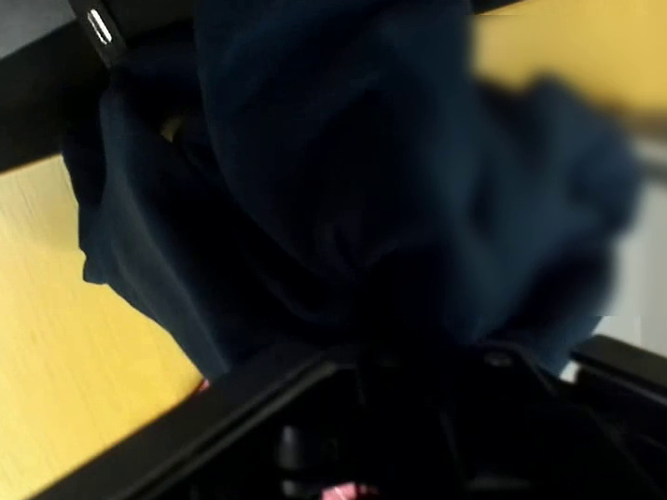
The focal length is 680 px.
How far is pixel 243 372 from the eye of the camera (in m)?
0.119

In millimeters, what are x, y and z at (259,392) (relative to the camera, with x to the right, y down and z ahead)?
(-12, 24, 113)

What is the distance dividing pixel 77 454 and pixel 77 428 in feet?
0.077

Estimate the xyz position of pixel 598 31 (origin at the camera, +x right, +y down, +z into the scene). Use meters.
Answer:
(0.201, -0.167, 0.541)

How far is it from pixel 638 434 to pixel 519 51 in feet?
1.502

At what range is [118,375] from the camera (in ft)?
1.682

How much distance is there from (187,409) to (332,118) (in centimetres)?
9.8

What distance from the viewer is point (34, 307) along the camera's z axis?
480 millimetres

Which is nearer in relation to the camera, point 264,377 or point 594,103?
point 264,377

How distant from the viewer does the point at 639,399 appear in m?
0.118

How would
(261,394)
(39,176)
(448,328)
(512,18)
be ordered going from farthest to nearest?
(512,18)
(39,176)
(448,328)
(261,394)

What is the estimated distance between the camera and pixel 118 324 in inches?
19.72

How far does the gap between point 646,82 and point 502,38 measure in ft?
0.437

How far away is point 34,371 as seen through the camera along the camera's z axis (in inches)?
19.42

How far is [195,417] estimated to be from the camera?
10.5 cm

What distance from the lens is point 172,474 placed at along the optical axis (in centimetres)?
9.2

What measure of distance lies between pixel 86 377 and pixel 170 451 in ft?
1.461

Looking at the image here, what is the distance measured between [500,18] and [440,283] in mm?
415

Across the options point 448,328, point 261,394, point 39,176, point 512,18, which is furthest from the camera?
point 512,18

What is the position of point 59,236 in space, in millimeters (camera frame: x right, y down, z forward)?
(-194, -10, 472)

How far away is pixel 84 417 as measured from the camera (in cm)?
51.4

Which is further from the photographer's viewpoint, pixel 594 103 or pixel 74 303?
pixel 594 103
